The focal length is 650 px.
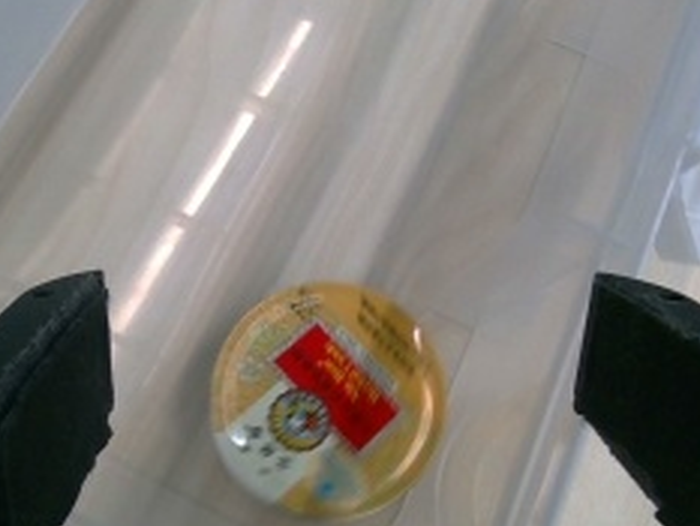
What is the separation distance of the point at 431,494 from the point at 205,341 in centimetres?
9.1

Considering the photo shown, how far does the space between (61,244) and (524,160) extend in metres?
0.17

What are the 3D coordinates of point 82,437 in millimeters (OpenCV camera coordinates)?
(-35, 23, 82)

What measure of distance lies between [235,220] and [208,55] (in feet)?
0.23

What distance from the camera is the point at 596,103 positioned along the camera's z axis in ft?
0.87

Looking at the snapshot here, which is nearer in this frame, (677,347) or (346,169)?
(677,347)

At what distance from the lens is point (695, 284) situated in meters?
0.25

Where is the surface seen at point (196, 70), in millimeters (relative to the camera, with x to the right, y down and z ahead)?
(-60, -75, 251)

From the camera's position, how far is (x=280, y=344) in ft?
0.66

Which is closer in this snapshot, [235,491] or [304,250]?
[235,491]

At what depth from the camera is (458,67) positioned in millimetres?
263

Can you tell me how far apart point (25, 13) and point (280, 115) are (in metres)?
0.11

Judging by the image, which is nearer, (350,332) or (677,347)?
(677,347)

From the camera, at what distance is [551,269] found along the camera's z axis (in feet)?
0.80

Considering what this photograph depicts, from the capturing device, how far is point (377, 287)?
0.766ft

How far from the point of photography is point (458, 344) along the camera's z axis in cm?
23.1

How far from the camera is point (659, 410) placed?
0.09 metres

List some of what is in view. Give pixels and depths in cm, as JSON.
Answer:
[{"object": "bin floor", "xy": [359, 136], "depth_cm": 25.0}, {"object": "red label", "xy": [328, 401], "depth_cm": 19.5}]
